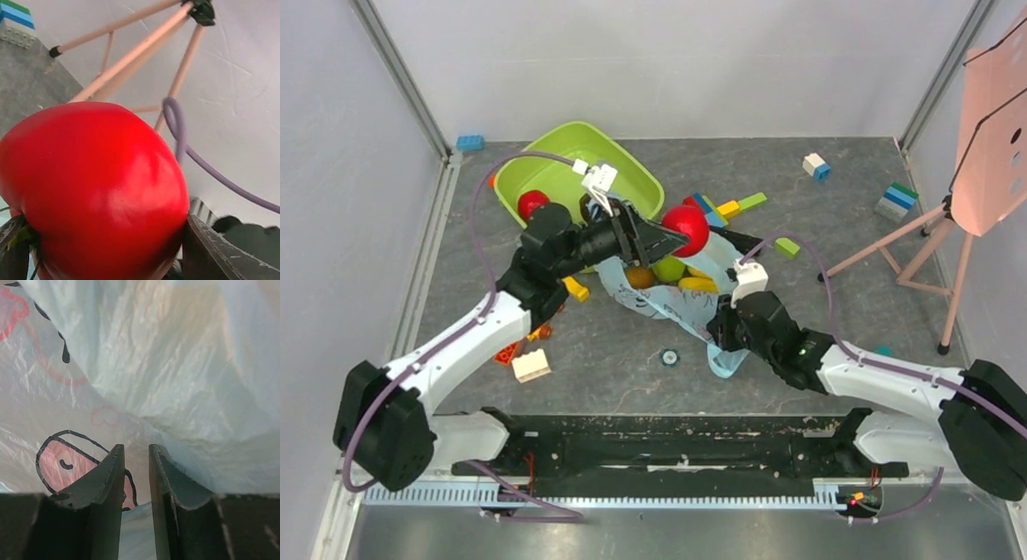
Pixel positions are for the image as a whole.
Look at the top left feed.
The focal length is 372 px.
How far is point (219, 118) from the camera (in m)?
0.725
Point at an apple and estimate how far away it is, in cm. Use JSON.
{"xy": [91, 195], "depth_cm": 12.2}
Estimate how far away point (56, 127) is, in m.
0.134
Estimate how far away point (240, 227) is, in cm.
27.7
